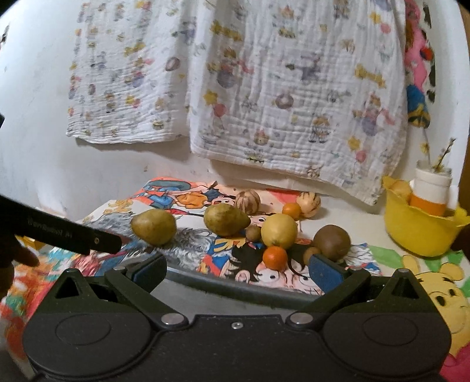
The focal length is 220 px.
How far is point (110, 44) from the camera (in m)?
0.427
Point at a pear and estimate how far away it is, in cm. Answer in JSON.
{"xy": [224, 219], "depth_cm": 33.3}
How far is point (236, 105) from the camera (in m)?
0.411
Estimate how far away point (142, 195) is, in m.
0.462
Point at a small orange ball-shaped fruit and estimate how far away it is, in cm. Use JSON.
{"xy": [275, 256], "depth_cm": 28.4}
